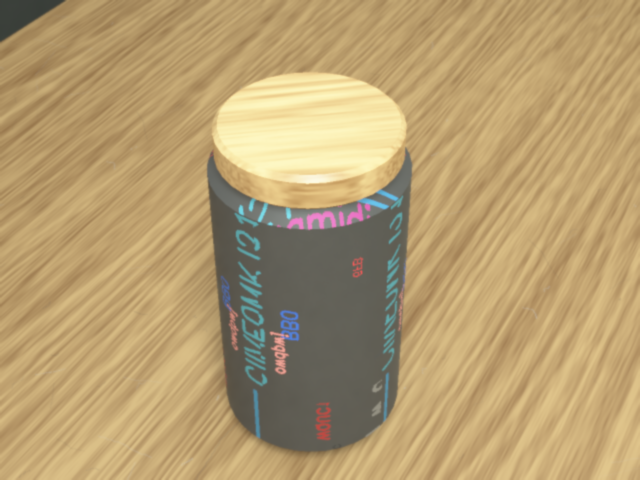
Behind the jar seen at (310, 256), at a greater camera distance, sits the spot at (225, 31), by 37 centimetres.
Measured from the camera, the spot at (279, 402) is 43 centimetres away.
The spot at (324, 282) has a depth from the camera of 39 centimetres.
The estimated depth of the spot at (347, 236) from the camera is 38 centimetres.
